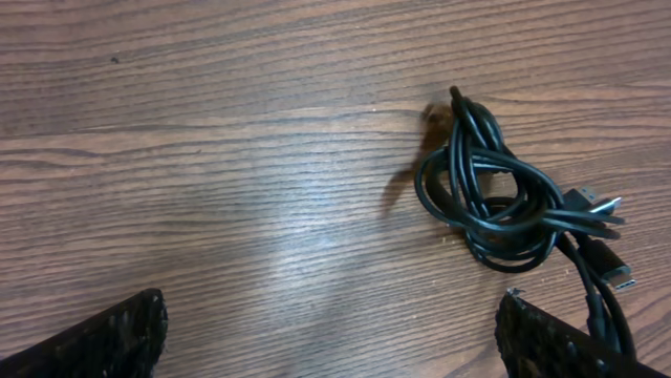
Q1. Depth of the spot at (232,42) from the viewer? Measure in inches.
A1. 8 in.

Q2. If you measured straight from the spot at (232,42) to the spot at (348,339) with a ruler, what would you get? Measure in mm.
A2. 187 mm.

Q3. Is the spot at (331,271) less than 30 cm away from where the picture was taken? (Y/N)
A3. Y.

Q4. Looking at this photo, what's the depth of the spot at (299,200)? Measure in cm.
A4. 20 cm.

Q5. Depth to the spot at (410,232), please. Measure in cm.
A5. 21 cm.

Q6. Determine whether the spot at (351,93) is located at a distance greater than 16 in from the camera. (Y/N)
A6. N.

